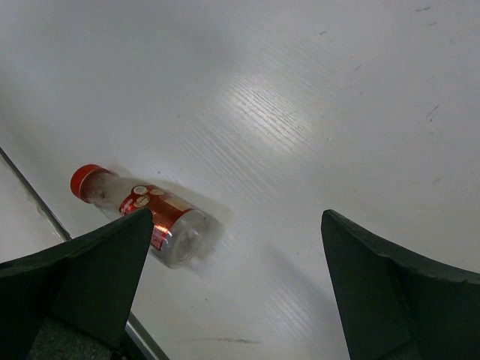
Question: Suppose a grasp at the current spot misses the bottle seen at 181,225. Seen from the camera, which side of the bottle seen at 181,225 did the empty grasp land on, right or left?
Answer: Right.

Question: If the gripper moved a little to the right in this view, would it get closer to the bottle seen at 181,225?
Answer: No.

